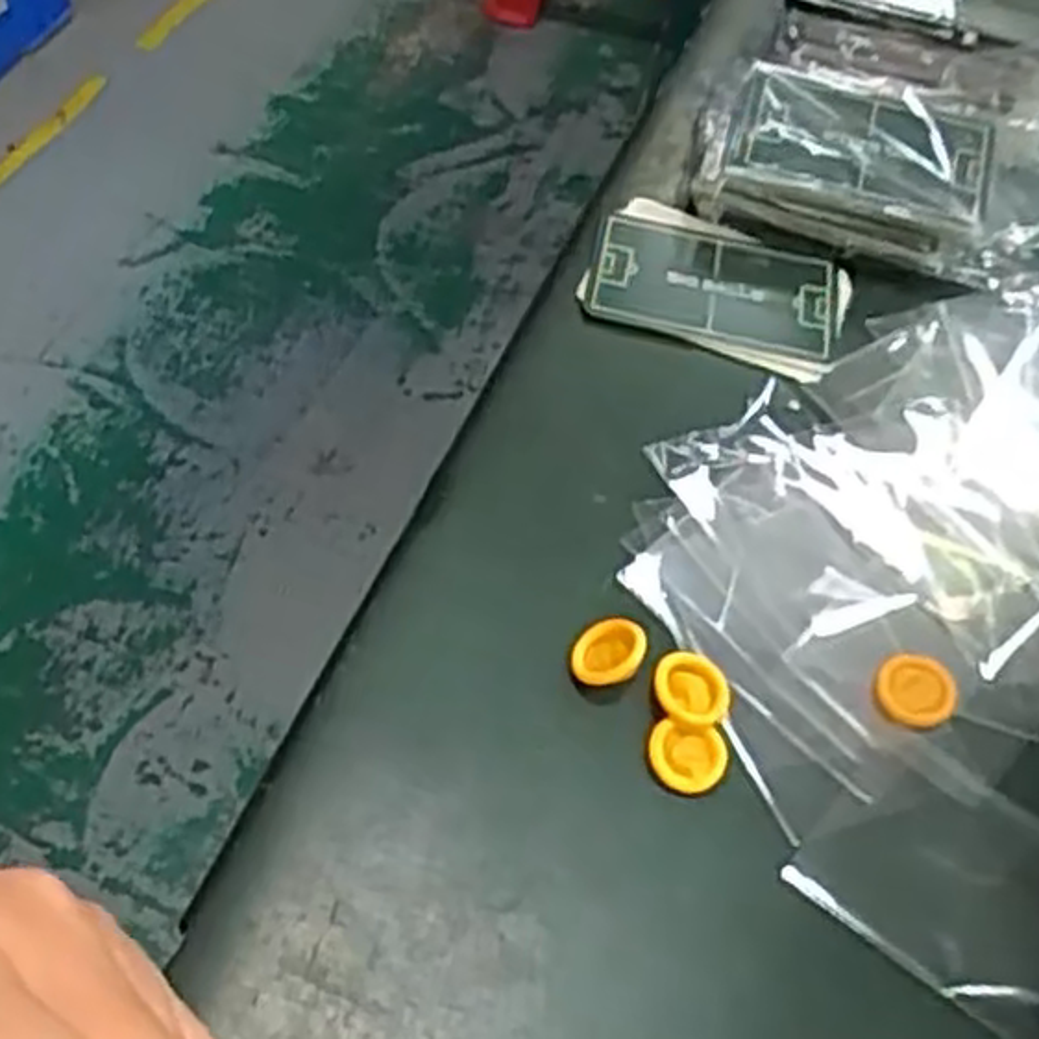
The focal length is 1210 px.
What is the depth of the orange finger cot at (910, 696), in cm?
32.8
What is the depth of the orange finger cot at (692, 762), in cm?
31.4
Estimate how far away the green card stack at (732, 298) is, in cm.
42.3
